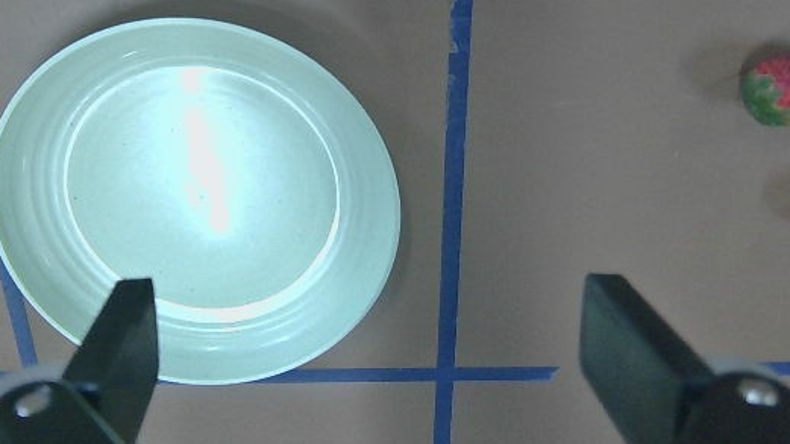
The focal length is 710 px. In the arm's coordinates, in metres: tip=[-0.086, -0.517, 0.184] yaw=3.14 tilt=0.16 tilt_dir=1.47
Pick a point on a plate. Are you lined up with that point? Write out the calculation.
Plate: pixel (188, 153)
Spot straight below the gripper: (354, 62)
Offset right in the picture ~ -0.081 m
Offset up in the picture ~ -0.044 m
Picture right, in the arm's axes = (cos(yaw), sin(yaw)) = (cos(3.14), sin(3.14)) = (-1.000, 0.002)
Picture up, in the arm's axes = (-sin(yaw), cos(yaw)) = (-0.002, -1.000)
Move = offset right * picture right + offset up * picture up = -0.081 * (-1.000, 0.002) + (-0.044) * (-0.002, -1.000) = (0.081, 0.044) m
Goal = tip + move = (-0.086, -0.517) + (0.081, 0.044) = (-0.005, -0.473) m
Distance to move = sqrt(0.081**2 + 0.044**2) = 0.092 m
Lined up (within 0.02 m)? 0.092 >= 0.02, so no
